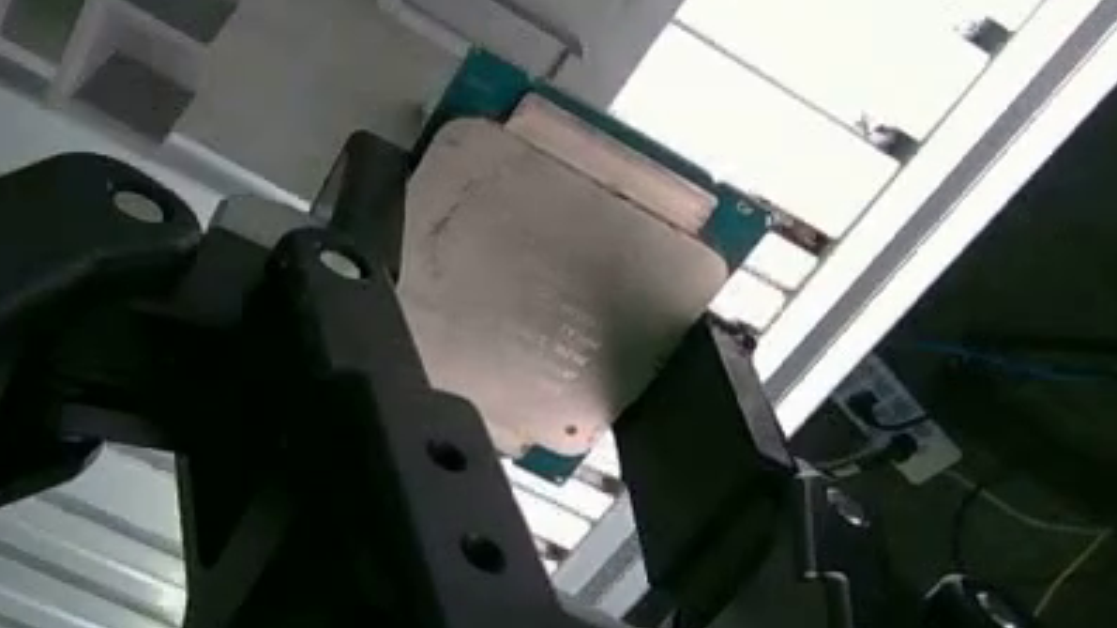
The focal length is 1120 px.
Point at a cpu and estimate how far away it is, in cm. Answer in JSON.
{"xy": [561, 288], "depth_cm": 14.9}
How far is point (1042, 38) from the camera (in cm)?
32.0
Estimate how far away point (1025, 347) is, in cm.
125.8
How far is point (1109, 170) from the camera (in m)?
1.156
